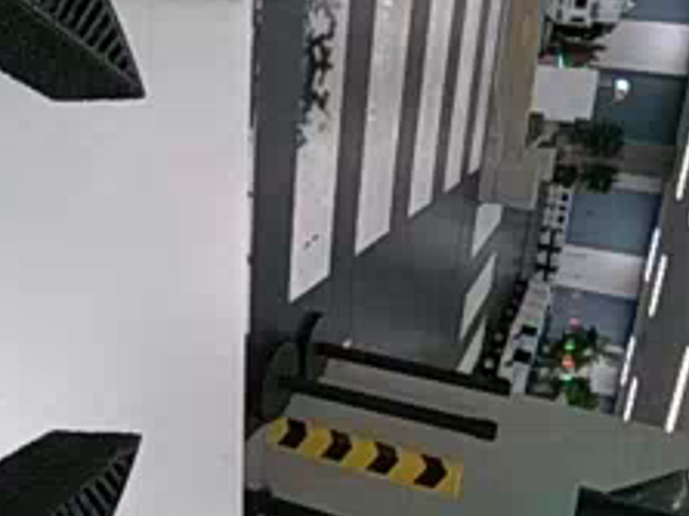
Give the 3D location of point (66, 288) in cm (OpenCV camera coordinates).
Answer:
(-17.9, 2.0, 44.1)

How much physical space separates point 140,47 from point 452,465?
90.22 inches

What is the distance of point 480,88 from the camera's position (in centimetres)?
559.4

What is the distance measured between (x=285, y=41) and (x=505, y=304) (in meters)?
9.96

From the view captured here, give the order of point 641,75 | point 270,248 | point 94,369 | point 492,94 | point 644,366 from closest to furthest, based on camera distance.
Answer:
point 94,369, point 270,248, point 492,94, point 644,366, point 641,75

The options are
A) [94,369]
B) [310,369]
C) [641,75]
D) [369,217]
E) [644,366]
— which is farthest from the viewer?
[641,75]

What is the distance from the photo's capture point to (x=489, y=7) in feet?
17.39

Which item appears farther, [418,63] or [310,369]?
[418,63]

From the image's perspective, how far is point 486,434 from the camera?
2.35m

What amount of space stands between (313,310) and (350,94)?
95.5cm

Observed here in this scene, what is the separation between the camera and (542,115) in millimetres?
8883

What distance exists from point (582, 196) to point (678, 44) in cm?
339.2

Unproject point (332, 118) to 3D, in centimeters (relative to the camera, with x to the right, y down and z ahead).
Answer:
(-4.7, -56.7, 274.5)

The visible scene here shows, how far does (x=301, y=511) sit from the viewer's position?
70.20 inches

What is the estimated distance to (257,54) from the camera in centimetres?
211.0

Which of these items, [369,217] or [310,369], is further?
[369,217]

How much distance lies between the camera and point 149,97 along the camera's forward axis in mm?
486

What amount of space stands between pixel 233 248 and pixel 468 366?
8051 mm

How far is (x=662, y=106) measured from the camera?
1290.8cm

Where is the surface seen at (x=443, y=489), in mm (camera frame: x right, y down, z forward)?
(368, 860, 2455)

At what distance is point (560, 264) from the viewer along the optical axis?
14057mm

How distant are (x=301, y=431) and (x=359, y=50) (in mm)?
1615

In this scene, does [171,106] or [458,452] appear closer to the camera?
[171,106]
